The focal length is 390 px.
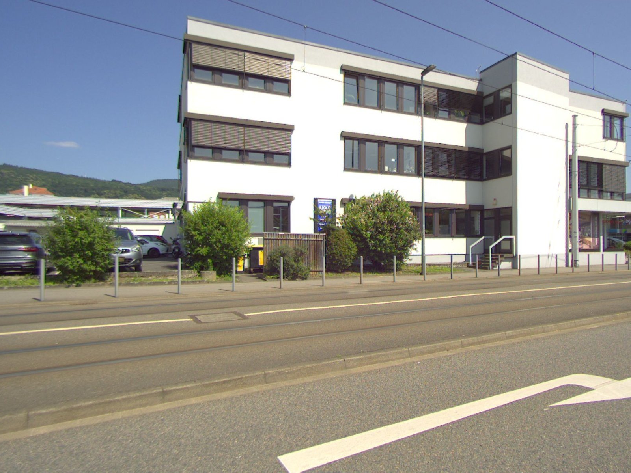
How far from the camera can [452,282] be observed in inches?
508

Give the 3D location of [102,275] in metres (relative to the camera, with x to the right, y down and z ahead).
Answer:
(-6.66, 1.17, 12.51)

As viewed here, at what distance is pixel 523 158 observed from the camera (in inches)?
870

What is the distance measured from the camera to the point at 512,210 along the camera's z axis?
21.8 meters

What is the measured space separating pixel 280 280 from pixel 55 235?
6.53m

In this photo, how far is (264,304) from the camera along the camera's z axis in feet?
26.8

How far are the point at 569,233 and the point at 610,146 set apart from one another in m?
8.94

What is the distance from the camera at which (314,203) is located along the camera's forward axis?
20.1 metres

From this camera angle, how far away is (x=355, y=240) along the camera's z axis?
17356mm

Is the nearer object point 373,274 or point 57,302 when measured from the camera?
point 57,302

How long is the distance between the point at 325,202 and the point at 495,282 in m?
9.79

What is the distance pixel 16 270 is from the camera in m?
14.4

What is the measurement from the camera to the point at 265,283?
40.3 ft

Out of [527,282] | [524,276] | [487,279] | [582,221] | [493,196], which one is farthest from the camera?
[582,221]

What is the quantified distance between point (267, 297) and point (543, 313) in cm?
591

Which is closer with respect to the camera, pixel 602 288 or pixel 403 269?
pixel 602 288

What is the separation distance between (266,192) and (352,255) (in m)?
5.12

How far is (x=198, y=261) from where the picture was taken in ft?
47.2

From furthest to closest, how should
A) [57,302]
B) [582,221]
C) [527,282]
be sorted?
1. [582,221]
2. [527,282]
3. [57,302]

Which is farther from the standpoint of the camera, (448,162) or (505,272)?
(448,162)

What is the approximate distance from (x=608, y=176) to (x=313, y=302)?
28869 millimetres

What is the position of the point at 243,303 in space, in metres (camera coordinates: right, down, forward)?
(-1.52, 1.37, 8.33)

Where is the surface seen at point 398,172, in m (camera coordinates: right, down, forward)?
(4.72, -3.53, 21.98)
